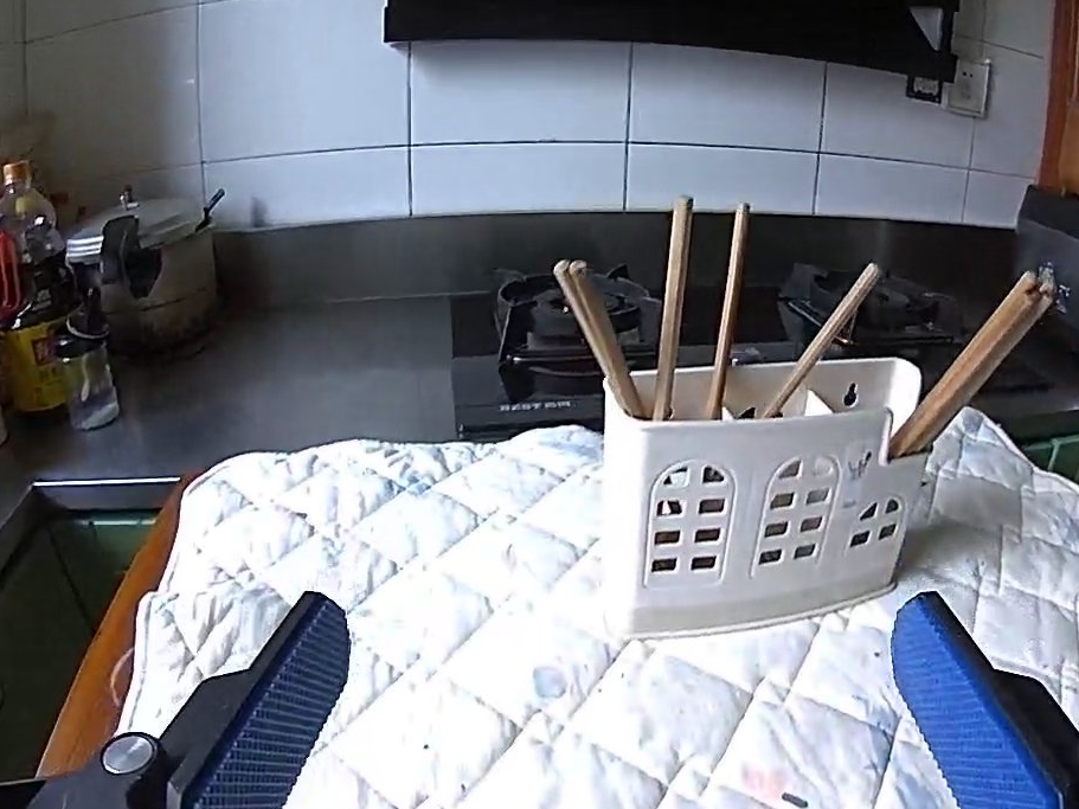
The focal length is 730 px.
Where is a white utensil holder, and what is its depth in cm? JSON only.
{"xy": [733, 522], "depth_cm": 38.8}
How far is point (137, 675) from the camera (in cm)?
33.9
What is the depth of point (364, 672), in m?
0.372
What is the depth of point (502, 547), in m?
0.487
